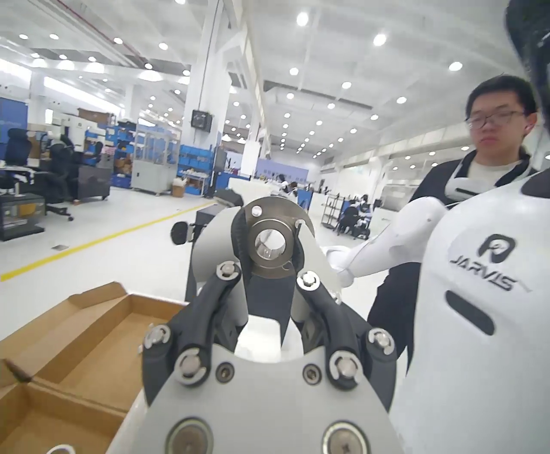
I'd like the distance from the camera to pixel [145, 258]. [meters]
2.383
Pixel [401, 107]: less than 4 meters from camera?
No.
